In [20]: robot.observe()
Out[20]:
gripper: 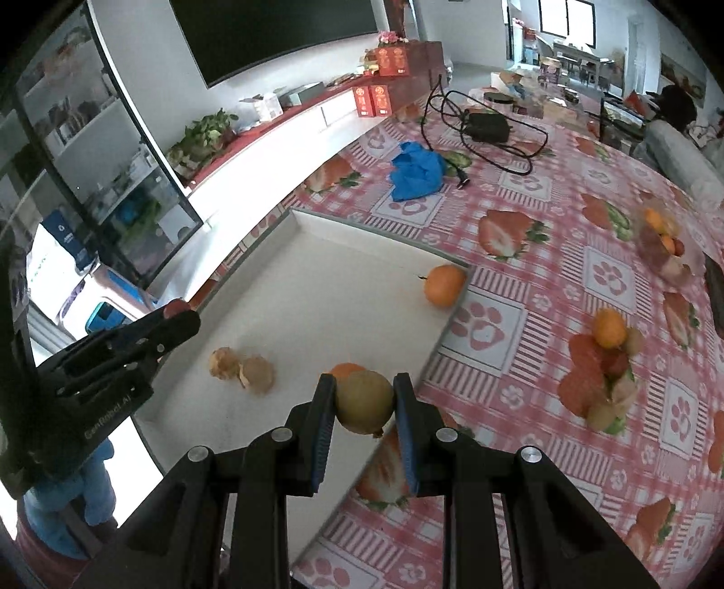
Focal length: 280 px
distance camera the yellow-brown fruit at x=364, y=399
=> Maybe 10.2 cm.
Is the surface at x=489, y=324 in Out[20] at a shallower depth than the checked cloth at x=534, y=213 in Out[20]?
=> Yep
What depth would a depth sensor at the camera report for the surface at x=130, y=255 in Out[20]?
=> I'd say 103.8 cm.
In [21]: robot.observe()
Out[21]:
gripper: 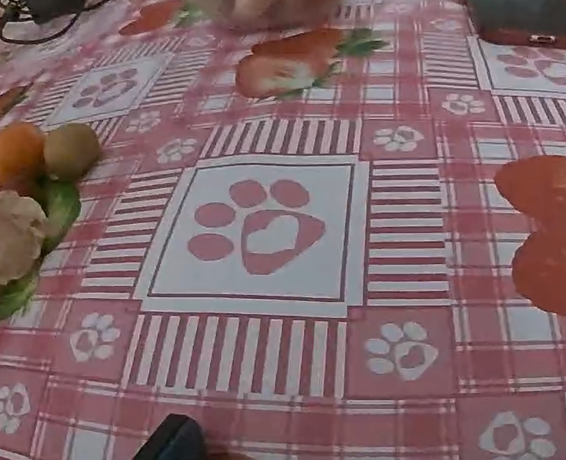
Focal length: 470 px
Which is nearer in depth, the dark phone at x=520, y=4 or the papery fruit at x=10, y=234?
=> The papery fruit is nearer.
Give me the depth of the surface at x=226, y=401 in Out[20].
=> Roughly 21.7 cm.
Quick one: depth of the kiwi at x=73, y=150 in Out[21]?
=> Looks like 20.0 cm.
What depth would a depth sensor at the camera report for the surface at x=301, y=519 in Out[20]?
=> 15.6 cm from the camera.
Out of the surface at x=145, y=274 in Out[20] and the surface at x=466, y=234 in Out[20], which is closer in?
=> The surface at x=466, y=234 in Out[20].
